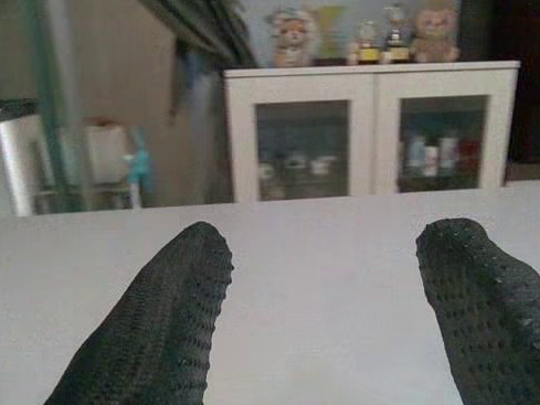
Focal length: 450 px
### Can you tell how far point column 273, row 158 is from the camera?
Estimated at 112.9 centimeters.

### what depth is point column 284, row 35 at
125.7 centimeters, roughly.

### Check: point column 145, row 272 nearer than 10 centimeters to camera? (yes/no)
yes

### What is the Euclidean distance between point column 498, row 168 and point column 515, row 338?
Just about 121.8 centimeters.

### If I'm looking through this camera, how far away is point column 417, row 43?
Somewhere near 132.2 centimeters.

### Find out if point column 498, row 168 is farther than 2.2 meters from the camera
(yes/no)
no

